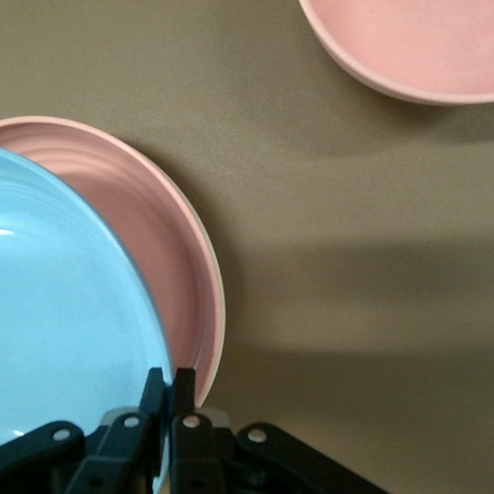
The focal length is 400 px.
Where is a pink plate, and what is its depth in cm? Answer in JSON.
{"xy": [143, 206], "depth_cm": 21.1}
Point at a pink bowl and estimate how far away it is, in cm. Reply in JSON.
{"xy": [436, 51], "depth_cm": 18.0}
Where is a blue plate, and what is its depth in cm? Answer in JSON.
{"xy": [13, 319], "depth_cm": 16.5}
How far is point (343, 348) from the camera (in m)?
0.211
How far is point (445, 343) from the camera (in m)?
0.199
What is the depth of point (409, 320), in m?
0.202
